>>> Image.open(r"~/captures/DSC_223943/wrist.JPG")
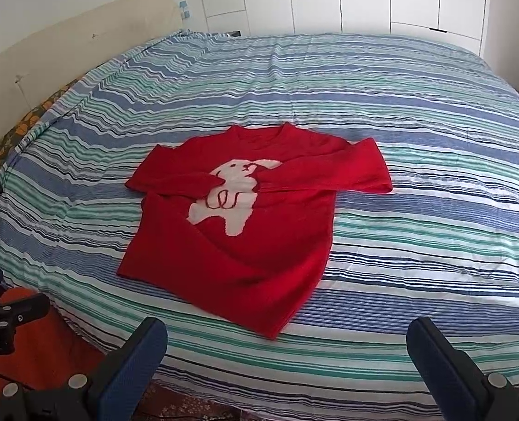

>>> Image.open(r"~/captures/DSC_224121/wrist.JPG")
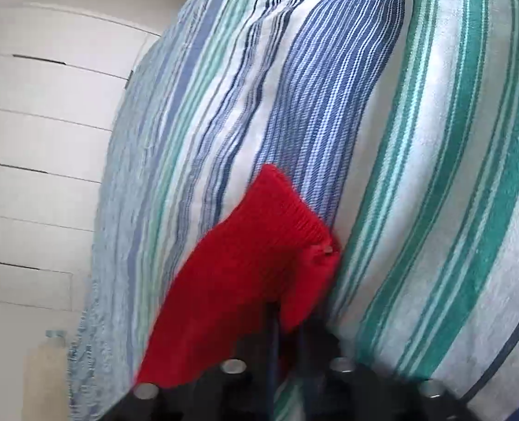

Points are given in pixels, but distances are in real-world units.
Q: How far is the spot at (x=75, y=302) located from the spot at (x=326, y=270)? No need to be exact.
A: roughly 252 centimetres
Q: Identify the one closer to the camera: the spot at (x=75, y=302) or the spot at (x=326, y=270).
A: the spot at (x=326, y=270)
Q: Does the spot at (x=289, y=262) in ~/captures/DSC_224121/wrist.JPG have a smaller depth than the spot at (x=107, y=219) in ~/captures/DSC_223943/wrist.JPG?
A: yes
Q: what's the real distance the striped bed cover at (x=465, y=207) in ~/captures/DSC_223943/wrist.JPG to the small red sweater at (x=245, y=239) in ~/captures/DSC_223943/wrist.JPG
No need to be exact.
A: roughly 35 centimetres
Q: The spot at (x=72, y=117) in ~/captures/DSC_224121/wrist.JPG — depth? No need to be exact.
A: roughly 157 centimetres
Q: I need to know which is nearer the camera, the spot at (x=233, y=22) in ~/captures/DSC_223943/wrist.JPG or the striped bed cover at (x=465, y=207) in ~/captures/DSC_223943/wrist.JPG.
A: the striped bed cover at (x=465, y=207) in ~/captures/DSC_223943/wrist.JPG
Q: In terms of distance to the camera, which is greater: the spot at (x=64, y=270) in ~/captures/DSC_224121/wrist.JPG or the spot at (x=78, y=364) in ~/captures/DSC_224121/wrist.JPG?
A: the spot at (x=64, y=270) in ~/captures/DSC_224121/wrist.JPG
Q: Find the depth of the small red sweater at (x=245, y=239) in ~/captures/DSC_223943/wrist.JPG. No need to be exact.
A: roughly 40 centimetres
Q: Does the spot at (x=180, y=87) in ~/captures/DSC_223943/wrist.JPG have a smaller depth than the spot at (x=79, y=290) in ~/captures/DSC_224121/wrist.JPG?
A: yes
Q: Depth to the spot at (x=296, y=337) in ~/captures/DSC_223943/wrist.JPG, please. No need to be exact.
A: roughly 28 centimetres
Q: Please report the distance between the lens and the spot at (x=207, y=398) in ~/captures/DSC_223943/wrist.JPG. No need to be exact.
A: roughly 27 centimetres
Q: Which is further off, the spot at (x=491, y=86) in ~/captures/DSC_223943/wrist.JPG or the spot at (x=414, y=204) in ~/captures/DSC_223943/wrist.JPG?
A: the spot at (x=491, y=86) in ~/captures/DSC_223943/wrist.JPG
